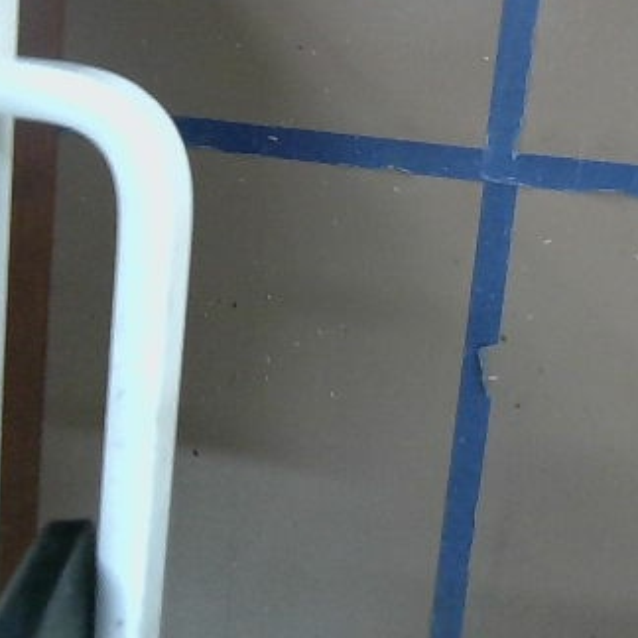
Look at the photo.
- lateral correction for the white handle @ (142, 355): left
- TCP vertical move in camera frame for the white handle @ (142, 355): up
